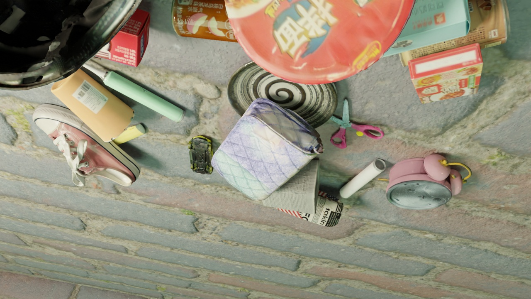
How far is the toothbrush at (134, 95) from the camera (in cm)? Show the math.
Edge pixels: (84, 64), (182, 118)
Actual size parallel to the image plane: about 19.1 cm
Apparent size = sqrt((182 - 84)^2 + (118 - 64)^2) = 112 px
Focal length: about 380 px
Depth = focal length * actual size / apparent size = 380 * 19.1 / 112 = 64.8 cm
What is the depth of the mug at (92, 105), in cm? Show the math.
Edge pixels: (66, 77), (124, 130)
Actual size parallel to the image plane: about 13.6 cm
Apparent size = sqrt((124 - 66)^2 + (130 - 77)^2) = 79 px
Depth = focal length * actual size / apparent size = 380 * 13.6 / 79 = 65.4 cm
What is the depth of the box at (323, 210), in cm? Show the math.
Edge pixels: (276, 208), (334, 226)
Actual size parallel to the image plane: about 13.7 cm
Apparent size = sqrt((334 - 276)^2 + (226 - 208)^2) = 61 px
Depth = focal length * actual size / apparent size = 380 * 13.7 / 61 = 85.3 cm
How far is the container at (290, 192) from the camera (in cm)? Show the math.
Edge pixels: (261, 201), (316, 201)
Actual size parallel to the image plane: about 11.5 cm
Apparent size = 316 - 261 = 55 px
Depth = focal length * actual size / apparent size = 380 * 11.5 / 55 = 79.5 cm
